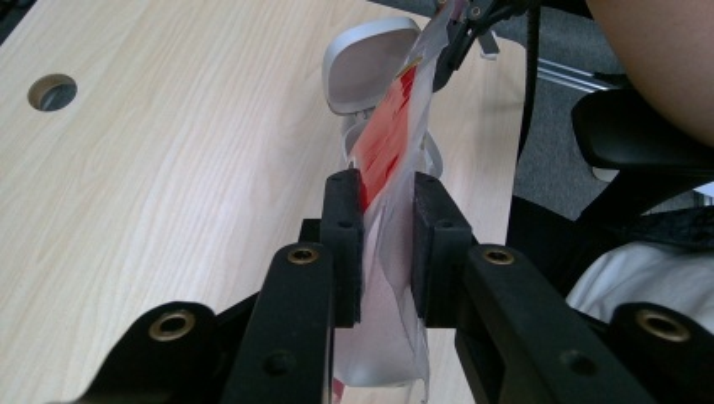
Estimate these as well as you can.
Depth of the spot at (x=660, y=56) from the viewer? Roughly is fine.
30 centimetres
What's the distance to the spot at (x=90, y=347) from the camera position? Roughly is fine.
31 centimetres
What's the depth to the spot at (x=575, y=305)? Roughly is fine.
40 centimetres
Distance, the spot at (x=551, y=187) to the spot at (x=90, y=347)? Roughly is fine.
116 centimetres
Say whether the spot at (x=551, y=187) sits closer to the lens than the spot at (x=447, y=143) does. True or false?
false
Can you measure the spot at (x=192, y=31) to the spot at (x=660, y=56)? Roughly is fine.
48 centimetres
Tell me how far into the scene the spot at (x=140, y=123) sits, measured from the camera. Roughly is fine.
39 centimetres
